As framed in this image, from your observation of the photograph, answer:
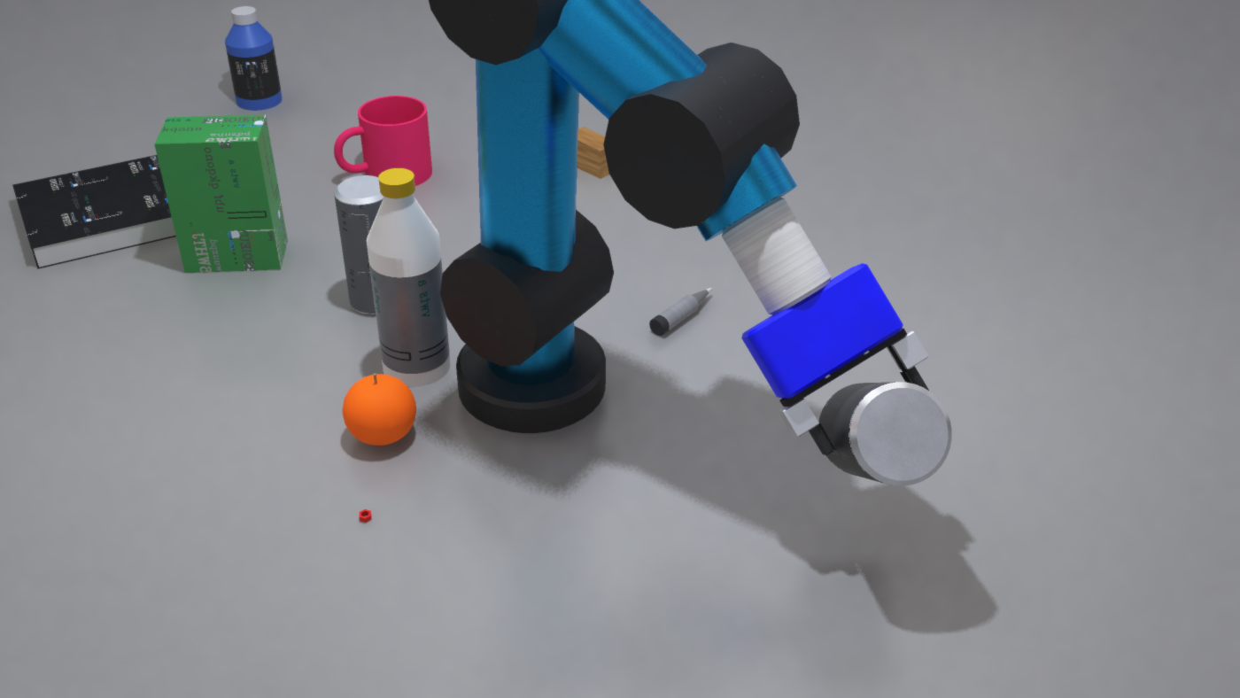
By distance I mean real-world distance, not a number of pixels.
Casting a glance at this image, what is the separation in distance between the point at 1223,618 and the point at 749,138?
0.511 metres

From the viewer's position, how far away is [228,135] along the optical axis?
1.214 meters

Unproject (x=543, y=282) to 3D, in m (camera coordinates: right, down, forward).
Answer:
(-0.063, -0.055, 1.016)

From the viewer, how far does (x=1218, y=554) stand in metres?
0.983

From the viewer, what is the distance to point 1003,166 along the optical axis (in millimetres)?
1505

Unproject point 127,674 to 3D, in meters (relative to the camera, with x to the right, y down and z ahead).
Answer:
(-0.351, 0.232, 0.874)

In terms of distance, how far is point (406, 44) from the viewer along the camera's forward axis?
5.839 ft

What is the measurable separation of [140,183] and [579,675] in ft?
2.752

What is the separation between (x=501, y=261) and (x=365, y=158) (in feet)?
1.639

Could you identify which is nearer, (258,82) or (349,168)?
(349,168)

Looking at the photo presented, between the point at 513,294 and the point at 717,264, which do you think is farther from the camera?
the point at 717,264

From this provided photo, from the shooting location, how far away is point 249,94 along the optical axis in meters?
1.587

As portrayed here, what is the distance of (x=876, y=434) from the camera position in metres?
0.869

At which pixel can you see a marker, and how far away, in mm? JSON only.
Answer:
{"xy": [677, 312], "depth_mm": 1215}

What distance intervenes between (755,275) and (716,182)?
82 millimetres

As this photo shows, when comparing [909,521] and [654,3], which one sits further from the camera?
[654,3]

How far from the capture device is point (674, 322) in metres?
1.211

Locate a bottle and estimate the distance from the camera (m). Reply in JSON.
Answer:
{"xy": [252, 62], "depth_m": 1.563}

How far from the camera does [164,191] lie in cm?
137.6
